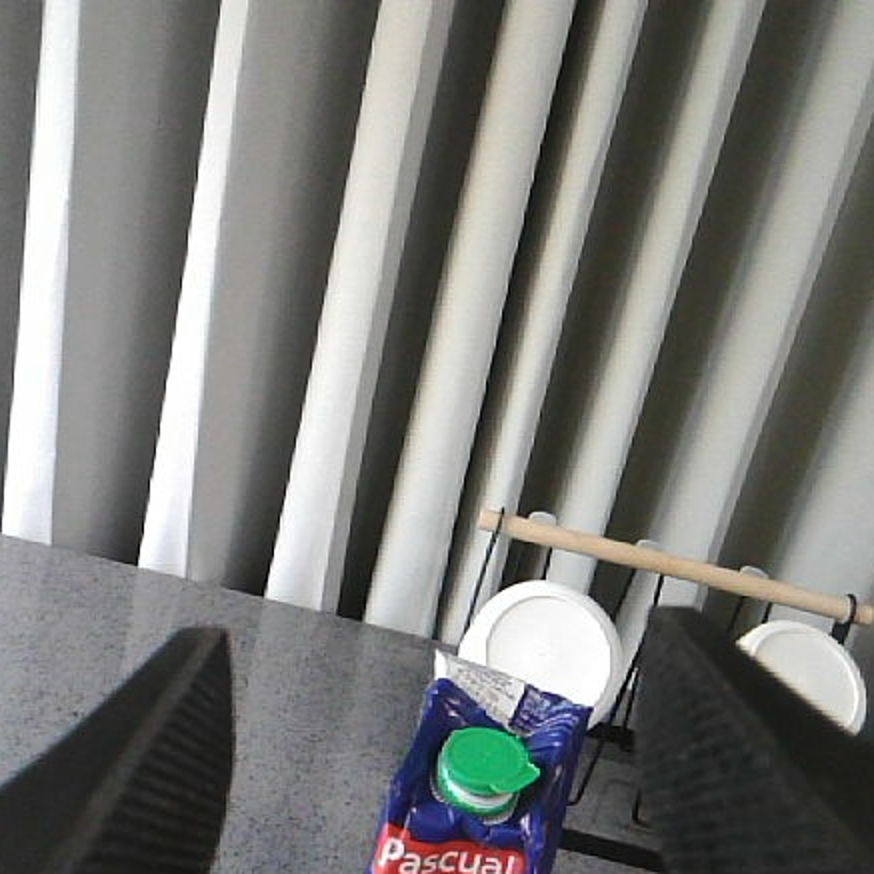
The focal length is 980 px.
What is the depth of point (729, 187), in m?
0.701
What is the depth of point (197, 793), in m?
0.099
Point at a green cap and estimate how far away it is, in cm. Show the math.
Location: (483, 765)
Endpoints: (439, 756), (526, 785)
Size in pixels = √((526 − 439)² + (785 − 756)²) = 92 px
Real size ≈ 3.2 cm
Depth = focal length × real size / size in pixels = 980 × 3.2 / 92 = 34.1 cm
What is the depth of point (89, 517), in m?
0.821
